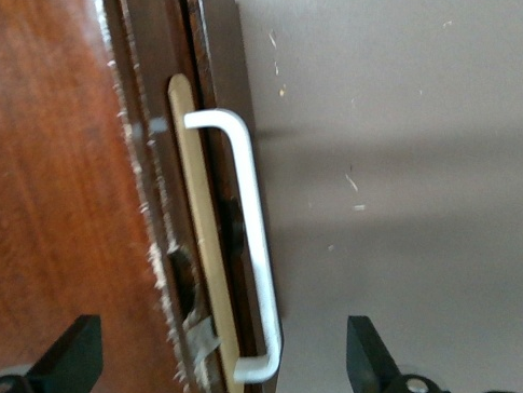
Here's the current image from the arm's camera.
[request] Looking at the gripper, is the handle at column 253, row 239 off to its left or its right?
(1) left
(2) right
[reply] 2
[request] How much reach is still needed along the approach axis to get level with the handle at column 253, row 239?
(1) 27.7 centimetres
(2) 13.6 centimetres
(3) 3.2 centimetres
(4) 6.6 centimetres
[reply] 4
